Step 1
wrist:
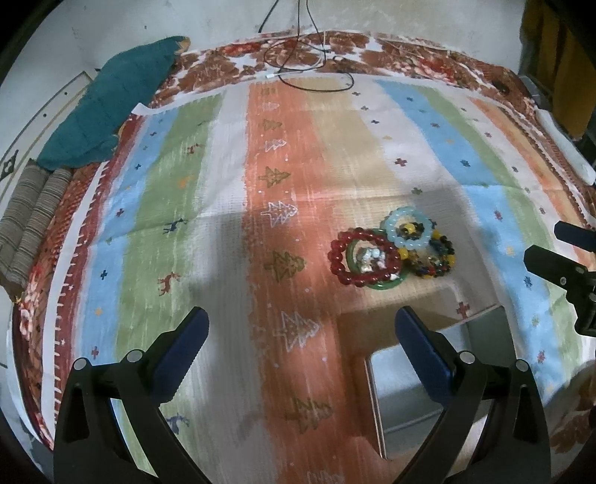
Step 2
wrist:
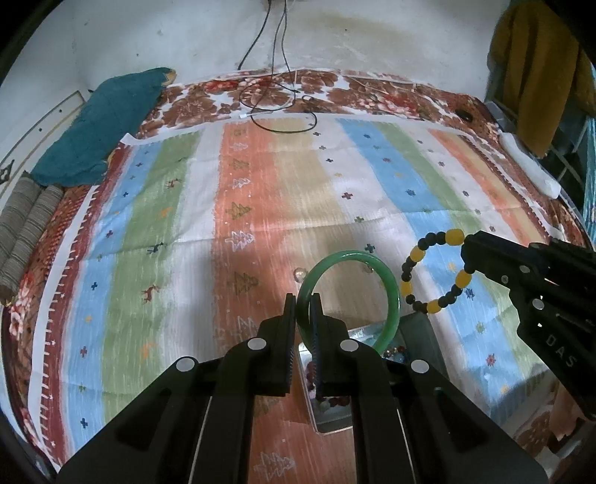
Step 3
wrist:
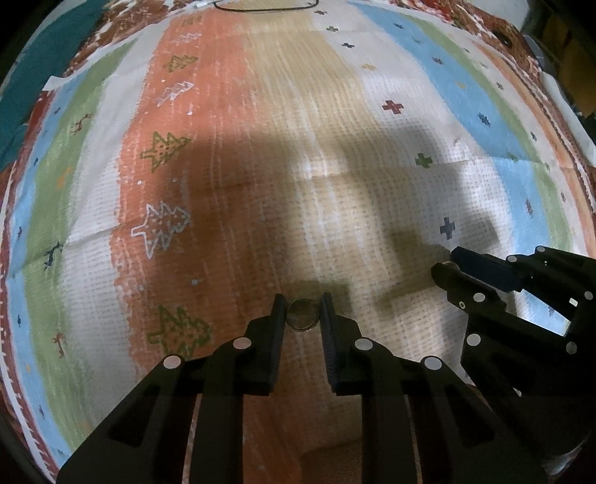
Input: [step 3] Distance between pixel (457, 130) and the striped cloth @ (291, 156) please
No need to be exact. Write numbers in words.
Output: Six inches.
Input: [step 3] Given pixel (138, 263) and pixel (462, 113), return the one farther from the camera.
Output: Pixel (462, 113).
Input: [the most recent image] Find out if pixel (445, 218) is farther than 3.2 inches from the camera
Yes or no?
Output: Yes.
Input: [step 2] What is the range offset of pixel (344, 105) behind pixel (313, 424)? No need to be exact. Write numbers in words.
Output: Twenty inches.
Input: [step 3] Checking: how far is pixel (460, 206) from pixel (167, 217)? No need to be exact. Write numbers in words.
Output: Eight inches.
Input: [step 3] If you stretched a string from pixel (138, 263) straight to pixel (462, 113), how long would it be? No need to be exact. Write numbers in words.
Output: Thirteen inches.
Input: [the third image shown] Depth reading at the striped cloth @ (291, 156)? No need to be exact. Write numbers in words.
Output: Six inches.
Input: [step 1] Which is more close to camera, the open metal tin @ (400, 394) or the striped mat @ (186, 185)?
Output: The open metal tin.
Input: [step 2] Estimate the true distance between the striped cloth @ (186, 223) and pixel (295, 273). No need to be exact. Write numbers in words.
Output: Eight inches.
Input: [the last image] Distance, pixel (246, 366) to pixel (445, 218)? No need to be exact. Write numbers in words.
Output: Six inches.
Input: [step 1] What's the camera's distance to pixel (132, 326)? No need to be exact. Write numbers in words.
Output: Eight inches.
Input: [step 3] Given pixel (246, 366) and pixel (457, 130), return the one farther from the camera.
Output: Pixel (457, 130).
